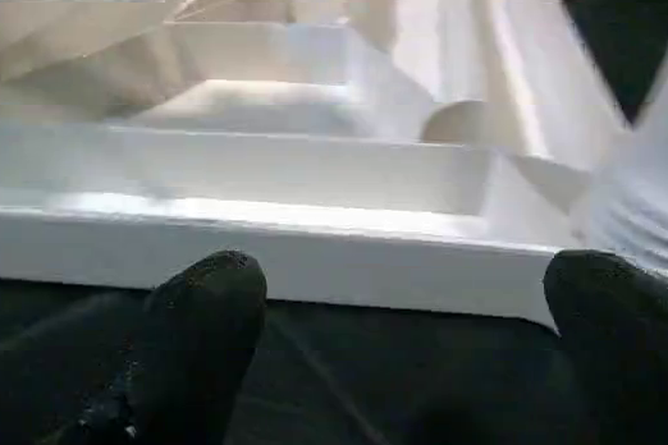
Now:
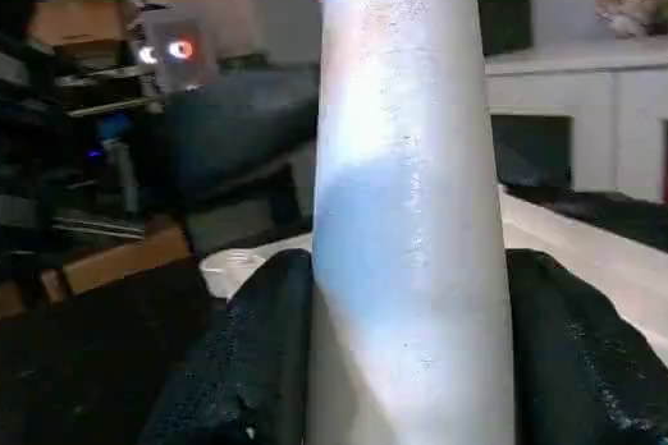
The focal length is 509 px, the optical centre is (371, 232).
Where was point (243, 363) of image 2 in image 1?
on the gripper
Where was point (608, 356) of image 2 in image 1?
on the gripper
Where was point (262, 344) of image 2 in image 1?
on the gripper
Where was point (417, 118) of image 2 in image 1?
out of view
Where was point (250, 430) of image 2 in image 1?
on the gripper
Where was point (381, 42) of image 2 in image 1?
out of view
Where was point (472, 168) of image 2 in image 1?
moved
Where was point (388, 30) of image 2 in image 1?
out of view
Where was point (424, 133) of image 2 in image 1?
out of view
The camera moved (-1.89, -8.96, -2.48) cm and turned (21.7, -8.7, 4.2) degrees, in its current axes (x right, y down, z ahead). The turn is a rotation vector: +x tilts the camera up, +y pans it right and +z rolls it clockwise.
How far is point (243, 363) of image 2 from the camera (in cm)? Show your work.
Match in image 1: it moves with the camera, so can't triangulate
Depth ≈ 7.2 cm
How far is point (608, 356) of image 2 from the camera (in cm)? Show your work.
Match in image 1: it moves with the camera, so can't triangulate
Depth ≈ 7.0 cm
